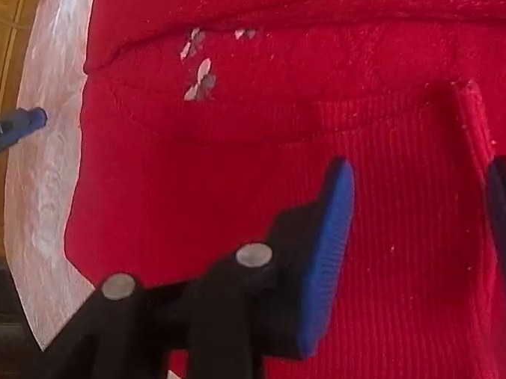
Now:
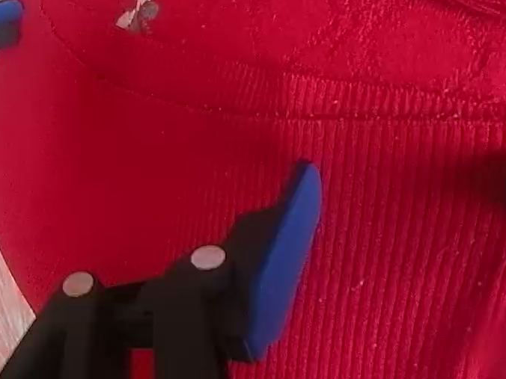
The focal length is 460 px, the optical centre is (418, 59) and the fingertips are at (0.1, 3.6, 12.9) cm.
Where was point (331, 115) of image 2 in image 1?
[353, 125]
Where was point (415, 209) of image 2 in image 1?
[423, 181]
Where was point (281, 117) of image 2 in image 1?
[317, 137]
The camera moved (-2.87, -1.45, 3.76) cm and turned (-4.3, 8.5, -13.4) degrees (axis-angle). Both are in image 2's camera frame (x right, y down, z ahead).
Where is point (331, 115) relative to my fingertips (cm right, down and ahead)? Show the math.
Match in image 1: (353, 125)
Lens distortion: small
Without the rotation = (353, 125) rotated by (4.3, -8.5, 13.4) degrees = (273, 67)
Disparity in x = 273 - 331 = -58 px
Pixels from centre = 273 - 418 = -145 px
Depth = (focal length × move right - pixels from centre × move ahead) / disparity = (460 × (-2.87) - (-145) × 3.76) / (-58) = (-1320.2 - (-545.2)) / (-58) = -775 / (-58) = 13.4 cm
Right of the camera = (x - centre x) × depth / focal length = (331 - 418) × 13.4 / 460 = -2.5 cm
Down from the camera = (y - centre y) × depth / focal length = (115 - 59) × 13.4 / 460 = 1.6 cm
Offset = (right, down, depth) - fingertips = (-2.5, 1.6, 13.4) - (0.1, 3.6, 12.9) = (-2.6, -2.0, 0.5) cm
Between the fingers? maybe
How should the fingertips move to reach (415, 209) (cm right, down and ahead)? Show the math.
Match in image 1: (423, 181)
Lens distortion: small
Without the rotation = (423, 181) rotated by (4.3, -8.5, 13.4) degrees = (331, 136)
Disparity in x = 331 - 415 = -84 px
Pixels from centre = 331 - 418 = -87 px
Depth = (focal length × move right - pixels from centre × move ahead) / disparity = (460 × (-2.87) - (-87) × 3.76) / (-84) = (-1320.2 - (-327.12)) / (-84) = -993.08 / (-84) = 11.8 cm
Right of the camera ≈ -0.1 cm
Down from the camera ≈ 4.0 cm
Offset = (right, down, depth) - fingertips = (-0.1, 4.0, 11.8) - (0.1, 3.6, 12.9) = (-0.2, 0.4, -1.1) cm
Between the fingers? yes
